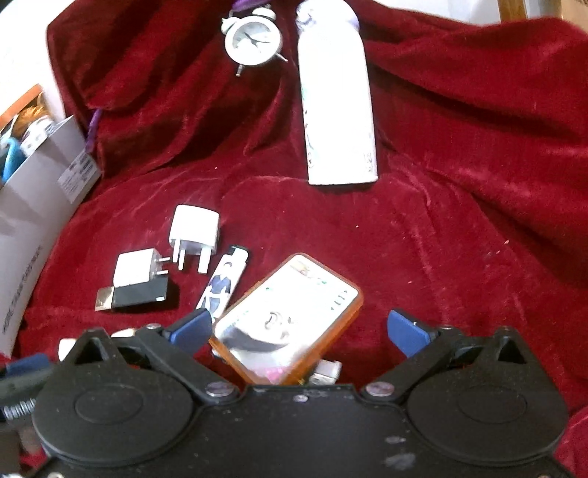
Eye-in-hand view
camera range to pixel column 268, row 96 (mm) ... 241
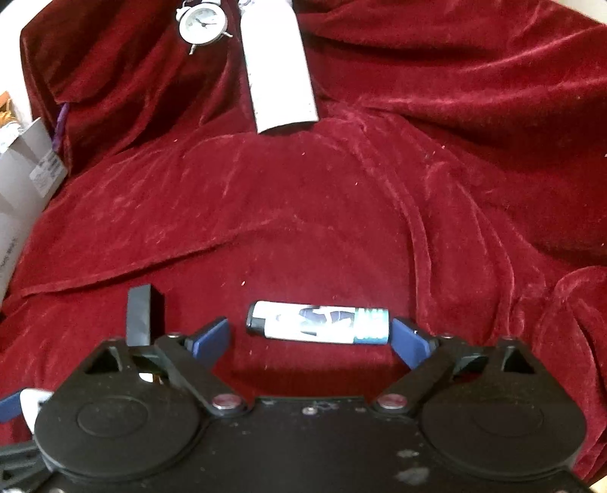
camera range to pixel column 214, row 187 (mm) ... 224
